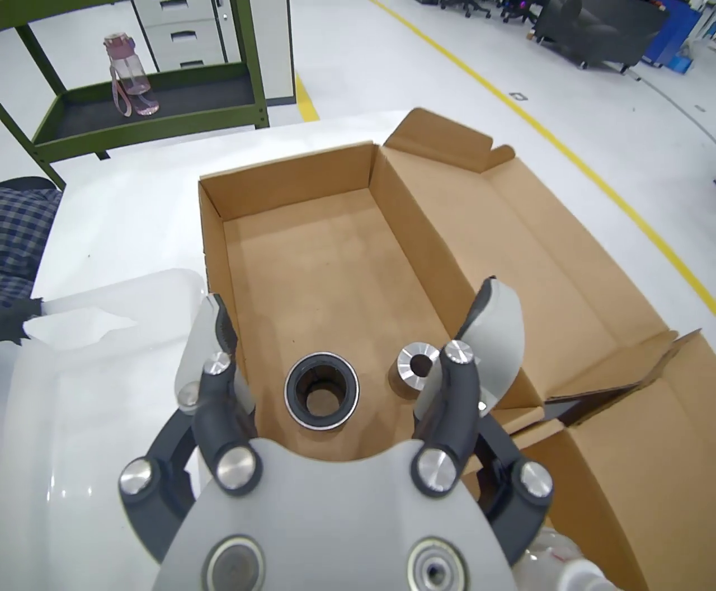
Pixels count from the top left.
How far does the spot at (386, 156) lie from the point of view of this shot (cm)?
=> 31.0 centimeters
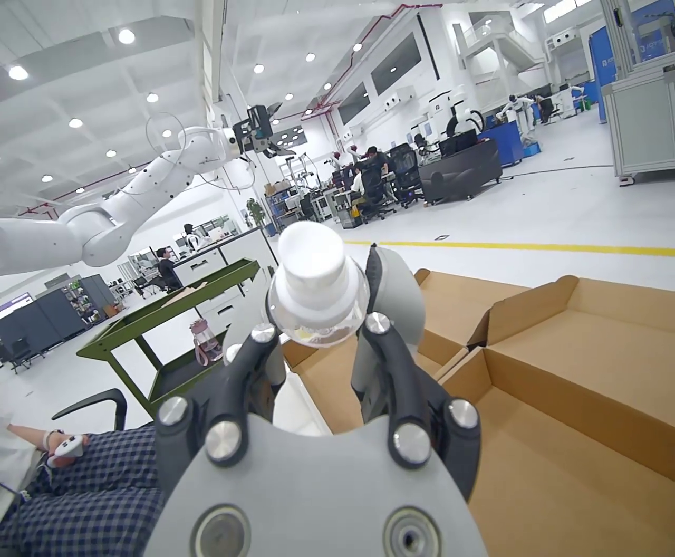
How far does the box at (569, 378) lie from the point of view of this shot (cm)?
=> 23.9 centimeters
